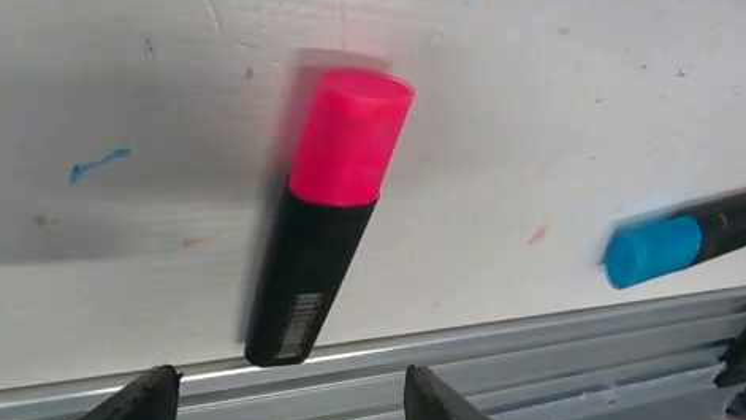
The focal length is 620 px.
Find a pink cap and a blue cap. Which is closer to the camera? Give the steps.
Pink cap: at (360, 105), depth: about 14.8 cm
Blue cap: at (656, 248), depth: about 24.6 cm
Comparison: 14.8 < 24.6
Closer to the camera: pink cap
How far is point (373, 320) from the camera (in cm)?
23.6
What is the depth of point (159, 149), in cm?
15.6
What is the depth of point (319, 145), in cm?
15.7
